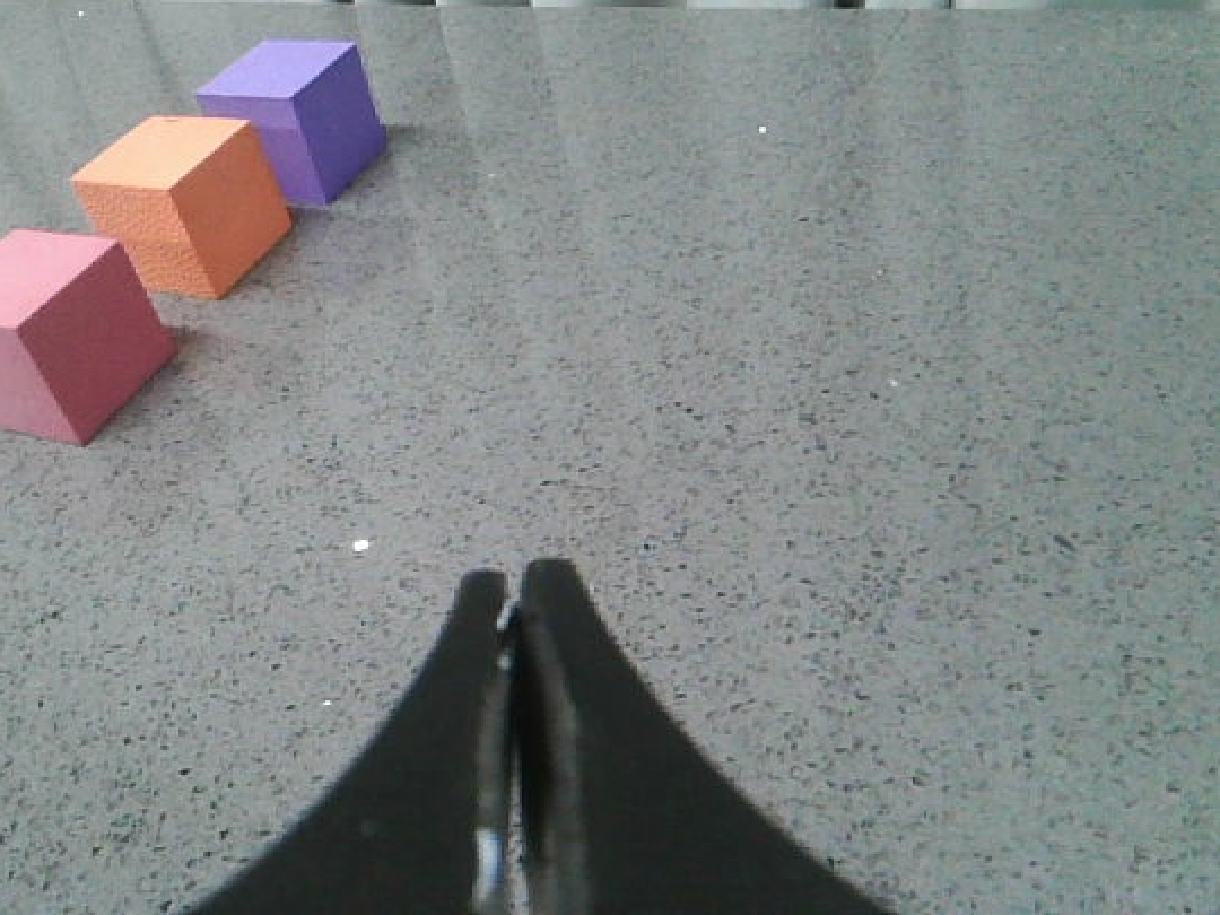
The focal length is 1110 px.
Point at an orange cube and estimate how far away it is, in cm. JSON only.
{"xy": [184, 190], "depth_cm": 47.9}
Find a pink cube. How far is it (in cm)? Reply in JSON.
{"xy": [48, 333], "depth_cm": 42.0}
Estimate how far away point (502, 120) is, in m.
0.592
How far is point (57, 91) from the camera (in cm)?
75.1
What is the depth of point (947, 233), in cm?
44.0
